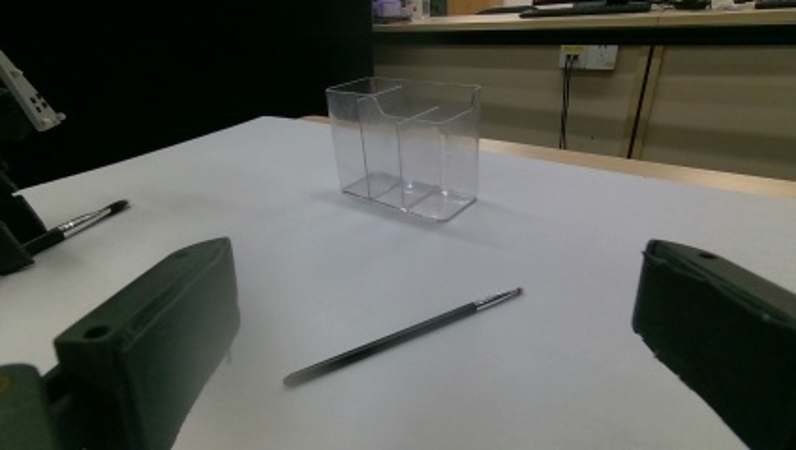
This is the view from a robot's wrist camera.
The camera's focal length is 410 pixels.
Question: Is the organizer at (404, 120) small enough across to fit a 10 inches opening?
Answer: Yes

